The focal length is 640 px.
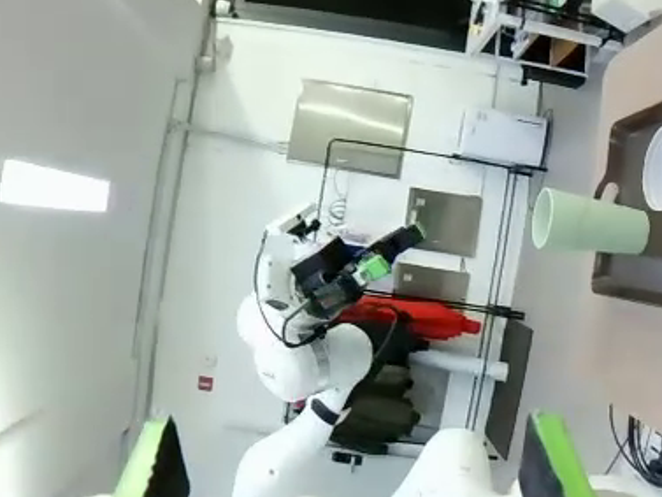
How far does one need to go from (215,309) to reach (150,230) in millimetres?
726

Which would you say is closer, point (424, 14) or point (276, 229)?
point (276, 229)

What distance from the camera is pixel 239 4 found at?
4204mm

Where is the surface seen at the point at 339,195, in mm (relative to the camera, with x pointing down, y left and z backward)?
(-346, -57, -4178)

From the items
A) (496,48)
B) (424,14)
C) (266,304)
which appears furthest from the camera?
(424,14)

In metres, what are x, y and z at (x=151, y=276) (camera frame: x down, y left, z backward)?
(0.176, 1.131, -3.918)

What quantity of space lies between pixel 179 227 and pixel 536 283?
235.2 centimetres

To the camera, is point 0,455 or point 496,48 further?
point 496,48

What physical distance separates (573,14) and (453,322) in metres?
2.116

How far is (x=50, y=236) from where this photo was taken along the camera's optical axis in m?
2.549

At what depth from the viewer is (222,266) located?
4.197m

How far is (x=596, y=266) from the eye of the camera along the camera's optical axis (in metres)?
0.992

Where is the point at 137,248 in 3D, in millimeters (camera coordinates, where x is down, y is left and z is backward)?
(-1, 1141, -3653)

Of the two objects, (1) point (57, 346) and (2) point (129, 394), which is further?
(2) point (129, 394)

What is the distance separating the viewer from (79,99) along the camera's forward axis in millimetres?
2607

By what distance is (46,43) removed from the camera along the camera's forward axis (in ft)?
7.289

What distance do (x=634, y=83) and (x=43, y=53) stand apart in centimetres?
210.8

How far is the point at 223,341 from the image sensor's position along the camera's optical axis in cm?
421.3

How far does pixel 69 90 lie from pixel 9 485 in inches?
66.55

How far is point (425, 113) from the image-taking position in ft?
13.697

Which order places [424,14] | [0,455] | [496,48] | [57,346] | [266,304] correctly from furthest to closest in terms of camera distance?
[424,14]
[496,48]
[57,346]
[0,455]
[266,304]

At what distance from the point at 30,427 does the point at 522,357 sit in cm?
286.4

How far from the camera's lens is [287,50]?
165.05 inches
